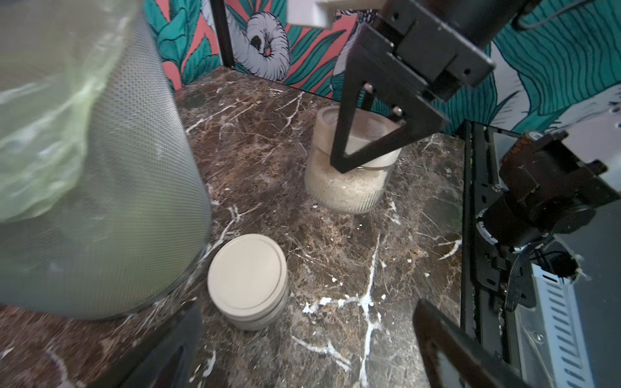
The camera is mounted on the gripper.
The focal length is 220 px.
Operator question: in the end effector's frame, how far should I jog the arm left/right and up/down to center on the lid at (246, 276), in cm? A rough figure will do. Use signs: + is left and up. [6, -9]
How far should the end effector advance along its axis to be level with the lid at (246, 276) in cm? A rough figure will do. 10
